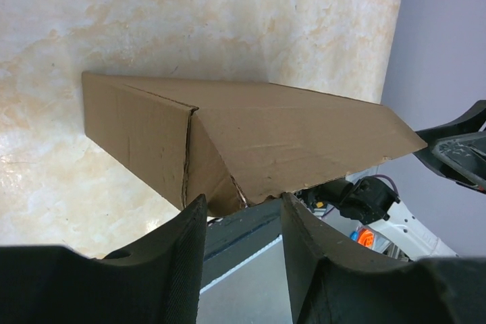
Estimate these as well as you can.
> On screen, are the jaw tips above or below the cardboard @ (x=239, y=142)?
Below.
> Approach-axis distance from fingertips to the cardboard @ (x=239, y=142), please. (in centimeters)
2.5
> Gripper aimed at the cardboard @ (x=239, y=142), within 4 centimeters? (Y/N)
Y.
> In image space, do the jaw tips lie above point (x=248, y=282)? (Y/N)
Y.
